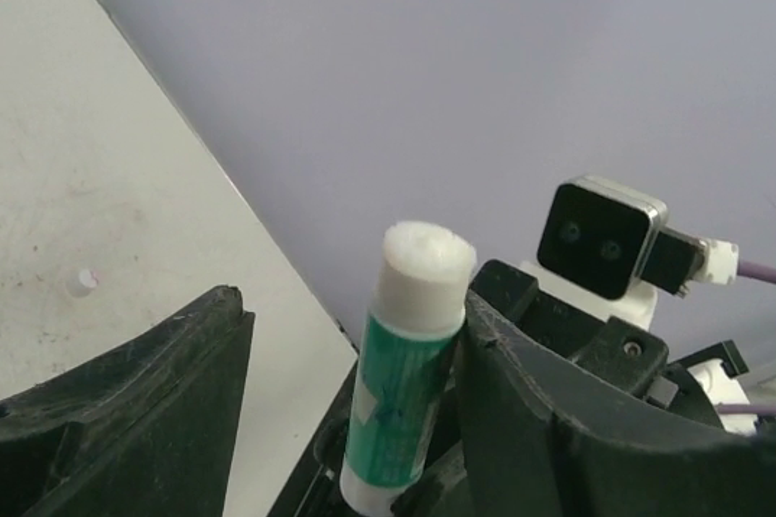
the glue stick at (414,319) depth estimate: 11.6 centimeters
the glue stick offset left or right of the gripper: right by 1.4 centimeters
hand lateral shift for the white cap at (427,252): right by 1.6 centimeters
